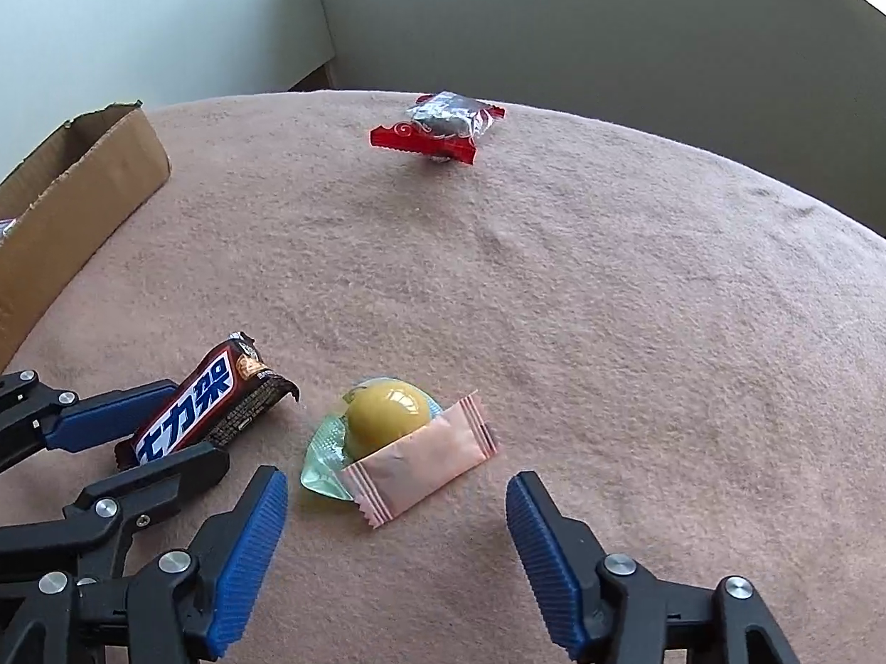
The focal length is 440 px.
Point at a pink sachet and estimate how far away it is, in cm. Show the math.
Position in the image: (419, 460)
Edge pixels: (355, 502), (486, 424)
Size in the image = sqrt((486 - 355)**2 + (502 - 424)**2) = 152 px
Real size ~ 4.8 cm
Distance from the camera = focal length * real size / size in the image = 440 * 4.8 / 152 = 13.9 cm
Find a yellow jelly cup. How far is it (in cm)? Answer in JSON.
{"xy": [384, 424], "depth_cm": 13.2}
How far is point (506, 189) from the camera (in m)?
0.20
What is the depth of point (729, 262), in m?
0.16
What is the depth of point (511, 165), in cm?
20.8
